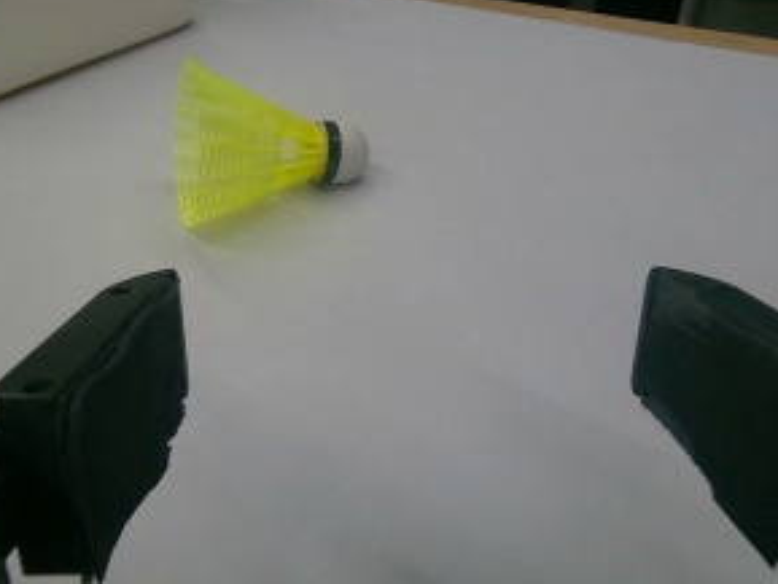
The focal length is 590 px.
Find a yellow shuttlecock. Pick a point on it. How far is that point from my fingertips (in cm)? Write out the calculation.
Where the fingertips would meet: pixel (406, 294), depth ≈ 11.2 cm
Yellow shuttlecock: pixel (251, 149), depth ≈ 22.7 cm
Forward = object depth − fingertip depth = 22.7 − 11.2 = 11.5 cm
Right of the fingertips ≈ -5.1 cm
Down from the fingertips ≈ -5.0 cm
Straight-line distance = √(forward² + right² + down²) = √(11.5² + (-5.1)² + (-5.0)²) = 13.5 cm
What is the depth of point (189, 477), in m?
0.151
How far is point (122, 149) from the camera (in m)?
0.291
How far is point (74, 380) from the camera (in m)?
0.063
